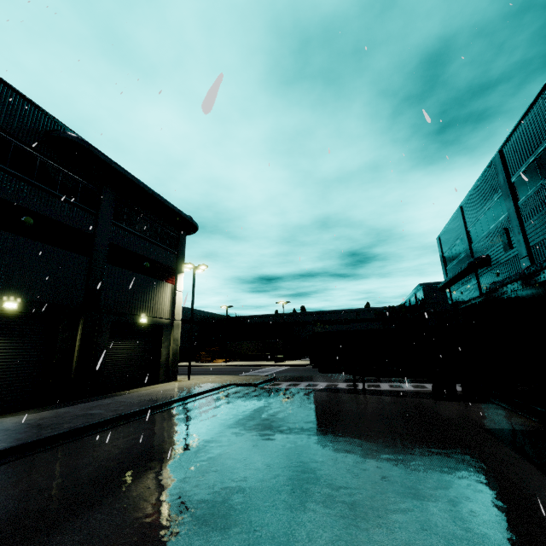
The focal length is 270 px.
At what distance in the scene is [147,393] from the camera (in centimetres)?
1627

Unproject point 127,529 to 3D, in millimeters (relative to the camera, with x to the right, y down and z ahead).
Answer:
(-2323, 4094, 4359)

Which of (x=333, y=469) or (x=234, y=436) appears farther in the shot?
(x=234, y=436)

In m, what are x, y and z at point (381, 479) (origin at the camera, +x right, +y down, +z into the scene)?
(2.30, 4.35, 5.76)

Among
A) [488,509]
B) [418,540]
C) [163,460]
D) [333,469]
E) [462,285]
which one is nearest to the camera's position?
[418,540]

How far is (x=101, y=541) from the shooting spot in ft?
13.5

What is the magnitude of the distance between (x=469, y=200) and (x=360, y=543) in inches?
1097

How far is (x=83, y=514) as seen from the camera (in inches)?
188

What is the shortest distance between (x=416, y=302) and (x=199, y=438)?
73838 mm

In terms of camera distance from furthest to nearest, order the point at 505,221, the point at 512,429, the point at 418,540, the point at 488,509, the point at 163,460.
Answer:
1. the point at 505,221
2. the point at 512,429
3. the point at 163,460
4. the point at 488,509
5. the point at 418,540

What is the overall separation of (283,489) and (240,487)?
0.89m

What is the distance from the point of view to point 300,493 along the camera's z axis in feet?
17.3

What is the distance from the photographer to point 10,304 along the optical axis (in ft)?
40.2

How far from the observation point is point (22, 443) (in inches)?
307

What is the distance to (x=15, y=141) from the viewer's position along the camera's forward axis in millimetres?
13258

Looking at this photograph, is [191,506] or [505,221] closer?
[191,506]

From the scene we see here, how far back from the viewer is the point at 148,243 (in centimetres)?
2114

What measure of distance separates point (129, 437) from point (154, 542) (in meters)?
5.97

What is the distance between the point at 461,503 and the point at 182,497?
506cm

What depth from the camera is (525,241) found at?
16.7m

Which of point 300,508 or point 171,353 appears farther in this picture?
point 171,353

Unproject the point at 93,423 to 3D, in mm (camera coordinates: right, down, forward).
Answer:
(-6455, 5412, 9812)

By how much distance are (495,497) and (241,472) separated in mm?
4950
